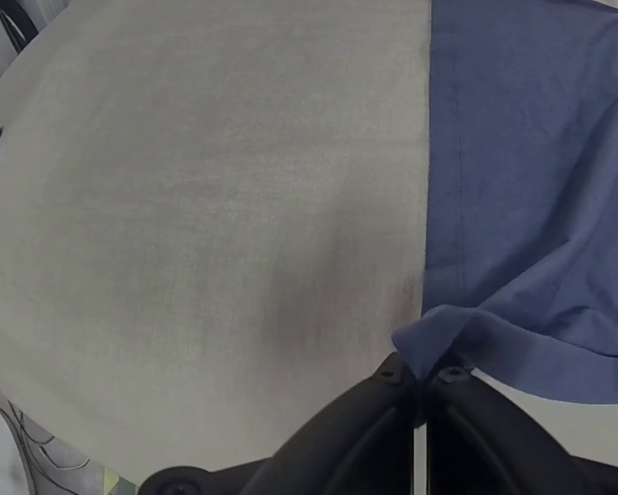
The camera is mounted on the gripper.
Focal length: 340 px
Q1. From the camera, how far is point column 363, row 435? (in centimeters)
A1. approximately 7.2 cm

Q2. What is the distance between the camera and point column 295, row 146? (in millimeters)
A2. approximately 219 mm

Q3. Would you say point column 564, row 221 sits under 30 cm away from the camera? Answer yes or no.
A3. yes

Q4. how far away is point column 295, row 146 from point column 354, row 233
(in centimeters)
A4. approximately 7.4 cm

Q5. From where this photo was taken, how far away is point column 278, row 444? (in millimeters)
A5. approximately 152 mm

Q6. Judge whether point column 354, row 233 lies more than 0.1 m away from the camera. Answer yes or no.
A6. yes

